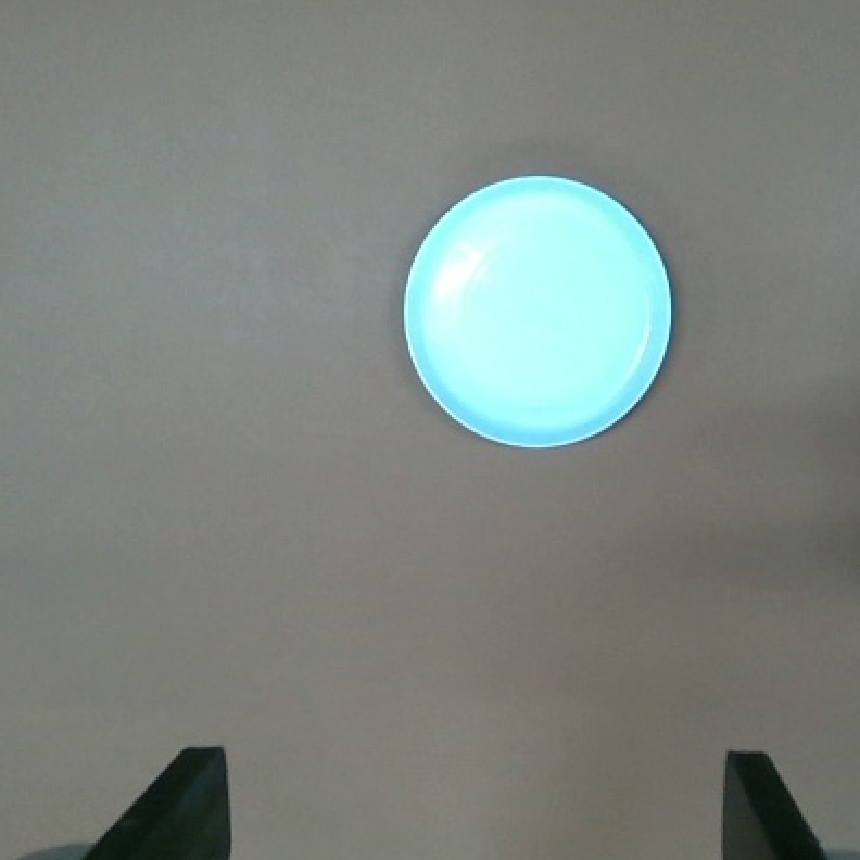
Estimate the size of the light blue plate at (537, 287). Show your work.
Real span ≈ 18.4 cm
Edges: (537, 176), (537, 446)
Apparent span = 446 - 176 = 270 px
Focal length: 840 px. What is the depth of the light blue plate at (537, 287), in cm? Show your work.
Depth = focal length * real span / apparent span = 840 * 18.4 / 270 = 57.2 cm
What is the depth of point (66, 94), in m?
0.585
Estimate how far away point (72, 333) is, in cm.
61.7
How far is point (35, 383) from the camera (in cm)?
62.5
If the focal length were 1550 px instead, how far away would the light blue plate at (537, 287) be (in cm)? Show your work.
Depth = focal length * real span / apparent span = 1550 * 18.4 / 270 = 105.6 cm
